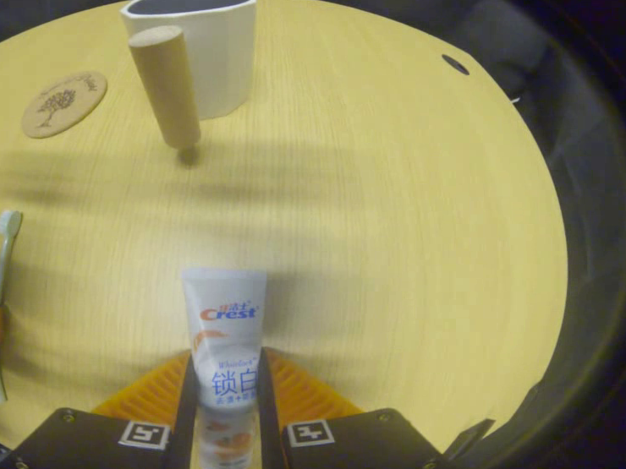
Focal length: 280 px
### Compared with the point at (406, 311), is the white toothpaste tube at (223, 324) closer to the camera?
Yes

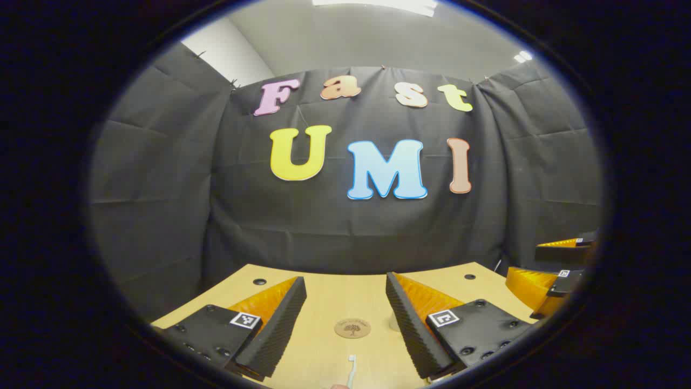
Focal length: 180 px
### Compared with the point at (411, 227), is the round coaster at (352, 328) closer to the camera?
Yes

